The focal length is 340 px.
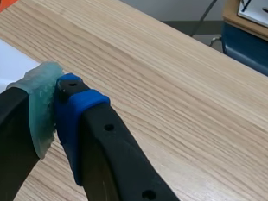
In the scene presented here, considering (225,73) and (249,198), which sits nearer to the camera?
(249,198)

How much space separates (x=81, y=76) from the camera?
319 millimetres

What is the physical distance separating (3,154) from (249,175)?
25.4cm

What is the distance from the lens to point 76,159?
0.11m

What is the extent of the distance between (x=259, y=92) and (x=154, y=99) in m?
0.12

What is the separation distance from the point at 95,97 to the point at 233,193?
218 millimetres

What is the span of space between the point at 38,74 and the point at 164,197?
0.07 meters

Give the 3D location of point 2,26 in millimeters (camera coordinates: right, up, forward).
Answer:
(-136, 77, 332)

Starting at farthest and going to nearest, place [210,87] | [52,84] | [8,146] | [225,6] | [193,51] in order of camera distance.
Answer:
[225,6], [193,51], [210,87], [52,84], [8,146]

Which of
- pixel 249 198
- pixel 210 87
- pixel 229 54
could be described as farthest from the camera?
pixel 229 54

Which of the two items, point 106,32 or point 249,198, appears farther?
point 106,32

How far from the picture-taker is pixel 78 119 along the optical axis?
10.0 cm

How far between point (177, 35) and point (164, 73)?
0.07 metres

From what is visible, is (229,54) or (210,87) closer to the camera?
(210,87)

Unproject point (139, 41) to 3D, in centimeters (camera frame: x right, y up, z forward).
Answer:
(0.5, 6.5, 37.1)

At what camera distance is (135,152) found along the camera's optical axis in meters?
0.08

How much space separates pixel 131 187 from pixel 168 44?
321 mm

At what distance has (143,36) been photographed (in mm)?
376

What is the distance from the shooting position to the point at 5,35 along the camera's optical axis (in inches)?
12.85

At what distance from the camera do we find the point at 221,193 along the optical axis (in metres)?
0.28

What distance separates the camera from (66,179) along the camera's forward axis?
25.4 centimetres

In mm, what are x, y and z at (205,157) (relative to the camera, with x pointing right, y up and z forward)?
(59, -48, 301)

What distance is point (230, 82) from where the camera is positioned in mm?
366
